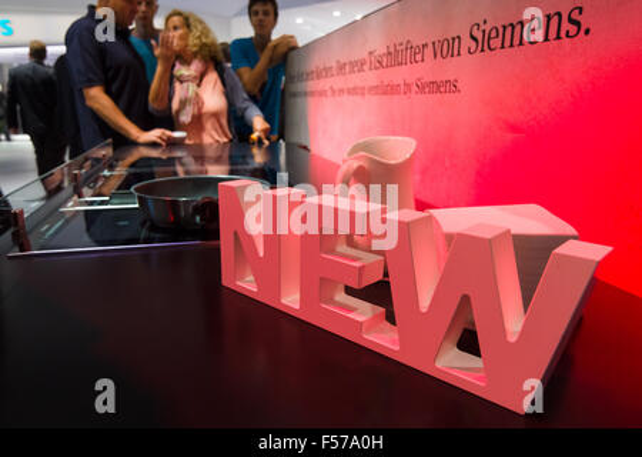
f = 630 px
What's the z-distance of the patterned scarf from the camera in centimeters? Tell me briefly.
In camera coordinates, the patterned scarf has a depth of 275cm.
Can you tell whether the white ceramic pitcher is broader than 30cm?
No
Is the blurred woman in background located at column 199, row 83 small enough across to fit a 70cm opening?
Yes
